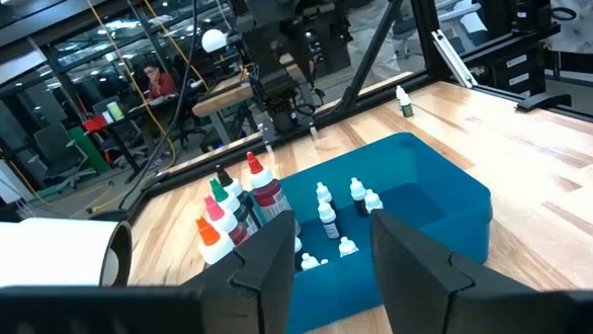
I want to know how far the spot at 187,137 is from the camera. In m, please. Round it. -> 3.3
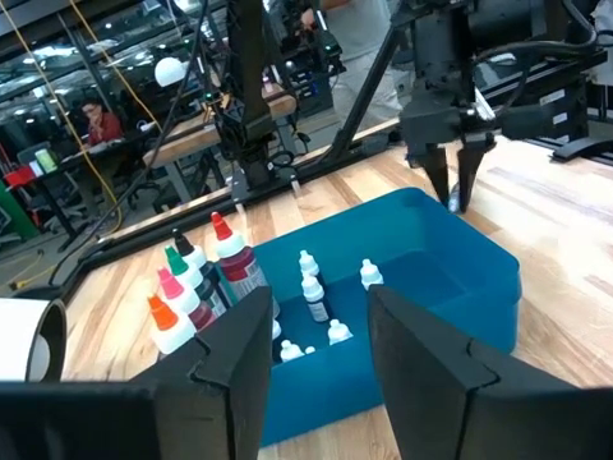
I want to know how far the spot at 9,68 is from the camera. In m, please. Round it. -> 3.1
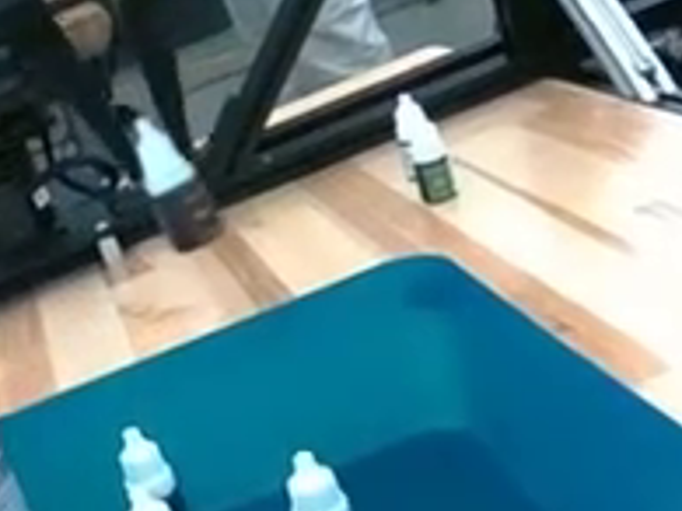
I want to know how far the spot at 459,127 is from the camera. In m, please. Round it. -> 0.8
